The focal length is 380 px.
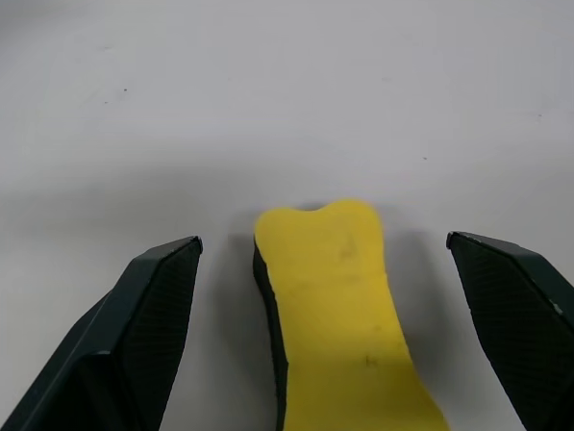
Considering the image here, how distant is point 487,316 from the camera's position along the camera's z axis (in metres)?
0.082

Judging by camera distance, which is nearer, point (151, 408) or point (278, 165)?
point (151, 408)

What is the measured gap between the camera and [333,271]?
0.093 meters

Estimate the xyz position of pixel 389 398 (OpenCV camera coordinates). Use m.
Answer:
(0.021, 0.038, 0.079)

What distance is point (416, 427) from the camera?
0.250 ft

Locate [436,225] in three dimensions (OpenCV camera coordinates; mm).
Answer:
(46, 3, 117)

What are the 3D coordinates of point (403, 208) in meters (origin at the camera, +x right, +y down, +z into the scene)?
(0.037, -0.002, 0.120)

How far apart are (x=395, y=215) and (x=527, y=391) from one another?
0.196 ft

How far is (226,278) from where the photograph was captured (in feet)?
0.361

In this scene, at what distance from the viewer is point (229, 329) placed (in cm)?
10.3

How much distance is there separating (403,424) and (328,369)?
18 mm

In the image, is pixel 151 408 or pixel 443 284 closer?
pixel 151 408

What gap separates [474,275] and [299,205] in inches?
2.15

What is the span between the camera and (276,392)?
0.096 metres

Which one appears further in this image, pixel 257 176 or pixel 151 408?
pixel 257 176

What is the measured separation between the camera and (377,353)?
0.083 metres

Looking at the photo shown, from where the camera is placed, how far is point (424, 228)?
0.382ft

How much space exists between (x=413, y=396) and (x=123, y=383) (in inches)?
2.26

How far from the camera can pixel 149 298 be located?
6.9 cm

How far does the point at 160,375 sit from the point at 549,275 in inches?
3.00

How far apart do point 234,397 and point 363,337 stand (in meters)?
0.037
